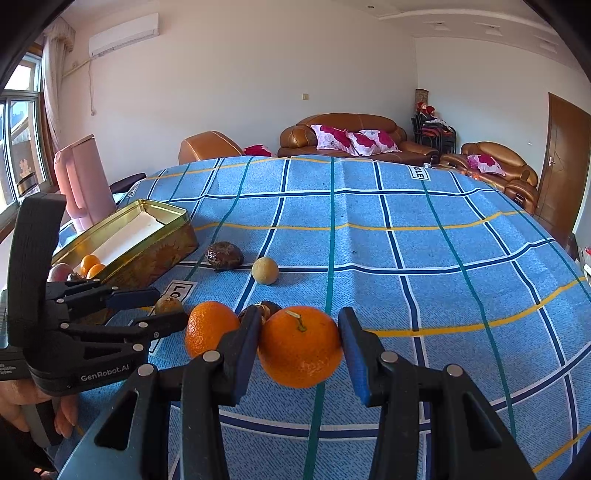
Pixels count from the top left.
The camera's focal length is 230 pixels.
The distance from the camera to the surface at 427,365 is 13.5cm.
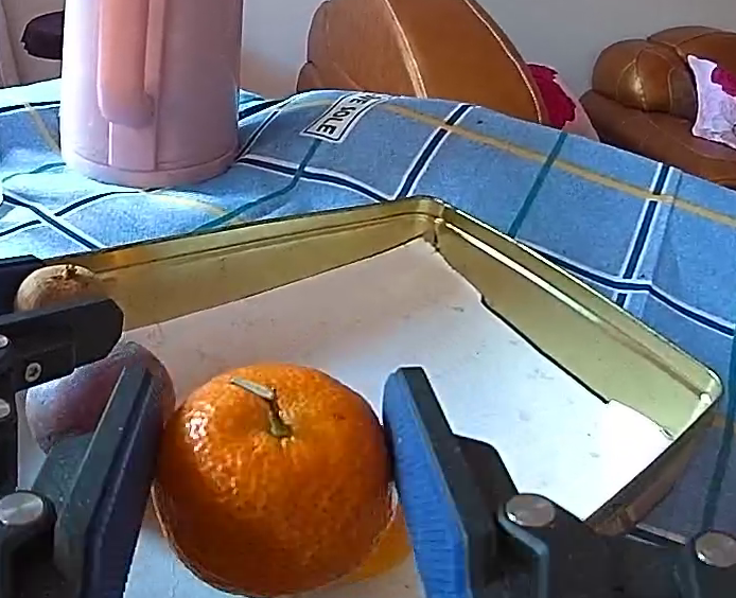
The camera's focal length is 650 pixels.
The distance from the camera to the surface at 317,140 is 45.4cm.
